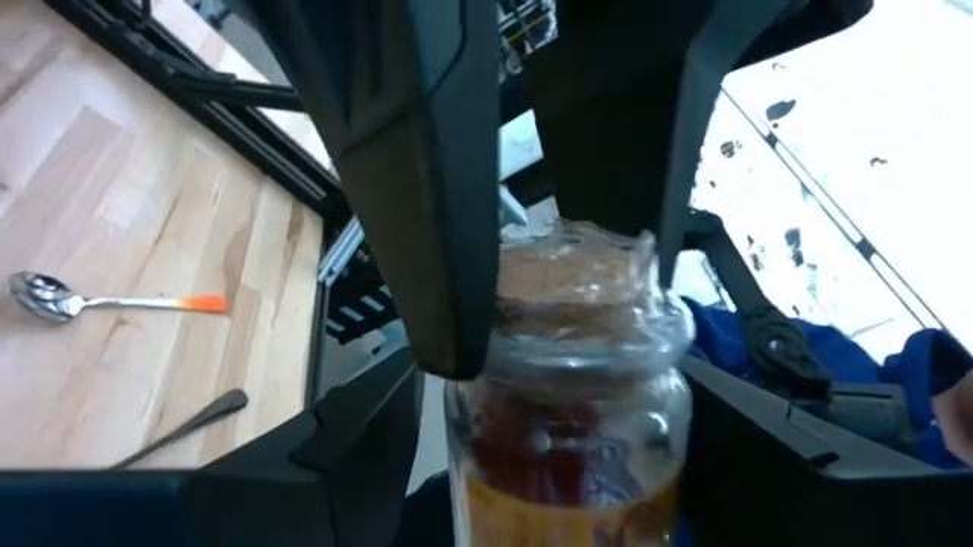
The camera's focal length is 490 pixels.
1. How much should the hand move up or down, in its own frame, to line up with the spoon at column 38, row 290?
down: 6.2 cm
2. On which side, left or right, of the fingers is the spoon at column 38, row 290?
left
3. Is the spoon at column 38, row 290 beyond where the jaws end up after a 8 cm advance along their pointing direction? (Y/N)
Y
